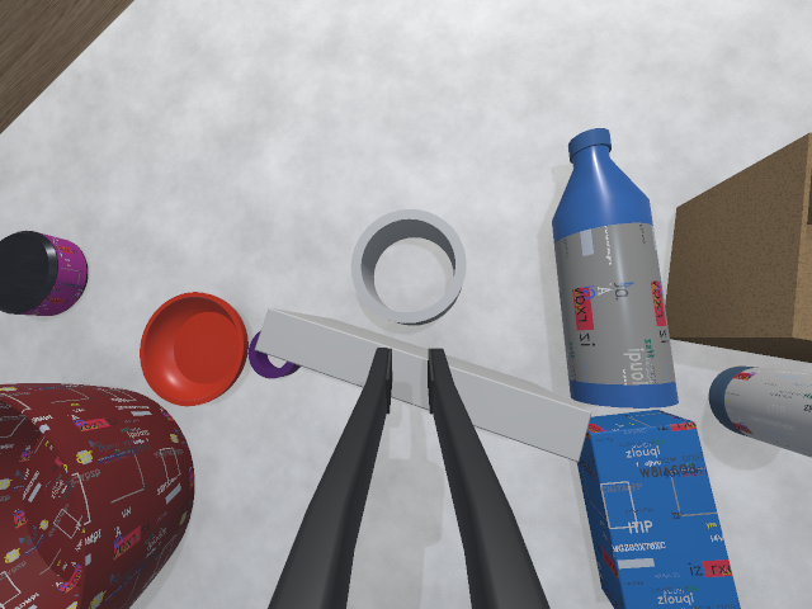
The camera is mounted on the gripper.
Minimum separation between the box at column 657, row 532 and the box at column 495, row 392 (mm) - 36 mm
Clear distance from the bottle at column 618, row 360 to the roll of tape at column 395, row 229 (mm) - 74 mm
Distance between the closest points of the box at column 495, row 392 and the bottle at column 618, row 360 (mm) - 20 mm
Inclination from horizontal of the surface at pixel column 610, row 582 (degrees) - 90°
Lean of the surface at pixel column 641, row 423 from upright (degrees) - 2°
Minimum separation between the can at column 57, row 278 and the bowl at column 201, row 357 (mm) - 107 mm
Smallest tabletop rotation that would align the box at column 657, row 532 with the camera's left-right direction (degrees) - 82°
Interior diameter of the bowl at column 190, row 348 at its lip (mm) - 95 mm
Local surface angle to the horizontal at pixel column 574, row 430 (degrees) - 0°
